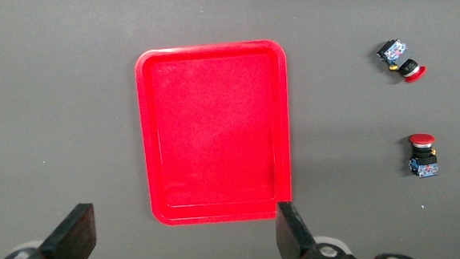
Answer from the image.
Prompt: How far forward until the jaws are level with the shallow red plastic tray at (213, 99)? [inches]
Response: Approximately 16.2 inches

Prompt: How far left or right should I steer the arm to line up with the shallow red plastic tray? [inches]
Response: 0.9 inches to the right

